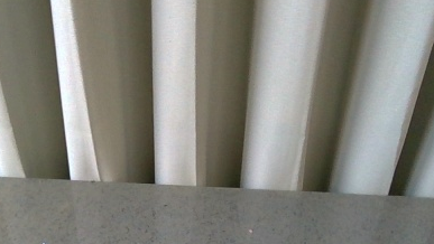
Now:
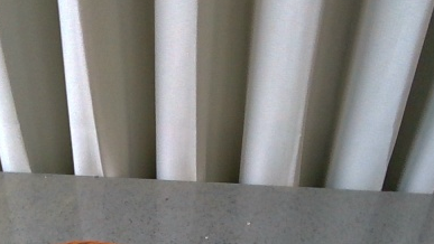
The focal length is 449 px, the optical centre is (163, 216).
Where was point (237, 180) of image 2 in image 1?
[238, 185]
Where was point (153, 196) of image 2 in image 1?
[151, 202]
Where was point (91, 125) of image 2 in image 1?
[86, 129]
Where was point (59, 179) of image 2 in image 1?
[54, 184]
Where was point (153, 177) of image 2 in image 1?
[151, 181]
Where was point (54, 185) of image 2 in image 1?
[49, 190]
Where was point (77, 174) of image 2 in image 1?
[73, 178]
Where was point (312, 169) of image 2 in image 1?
[316, 172]
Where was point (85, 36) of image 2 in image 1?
[79, 36]
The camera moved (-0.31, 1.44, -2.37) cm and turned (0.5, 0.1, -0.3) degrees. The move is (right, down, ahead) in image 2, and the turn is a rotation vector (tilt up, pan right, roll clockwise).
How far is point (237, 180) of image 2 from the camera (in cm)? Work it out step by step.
Match in image 1: (238, 185)
Lens distortion: small
Without the rotation = (238, 185) rotated by (-0.5, -0.1, 0.3) degrees = (237, 189)
Shift in y = 189 - 180 = 9 px, too small to triangulate
Depth ≈ 74.1 cm
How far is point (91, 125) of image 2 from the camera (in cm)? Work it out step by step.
Match in image 1: (86, 129)
Lens distortion: small
Without the rotation = (86, 129) rotated by (-0.5, -0.1, 0.3) degrees = (86, 133)
Shift in y = 133 - 125 = 8 px, too small to triangulate
Depth ≈ 64.0 cm
